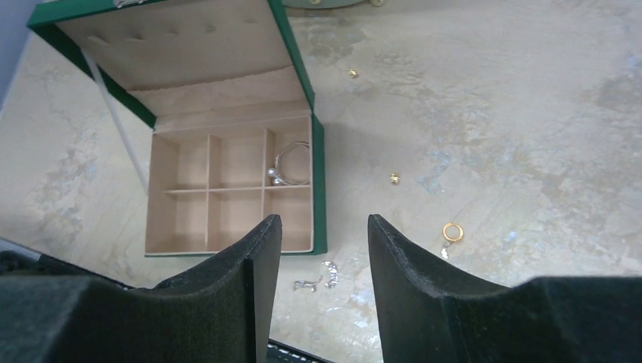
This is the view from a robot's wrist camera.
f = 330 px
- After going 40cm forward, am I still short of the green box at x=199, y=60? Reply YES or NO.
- NO
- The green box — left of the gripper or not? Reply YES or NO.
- YES
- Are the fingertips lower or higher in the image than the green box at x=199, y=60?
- lower
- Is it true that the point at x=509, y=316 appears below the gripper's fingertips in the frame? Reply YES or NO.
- YES
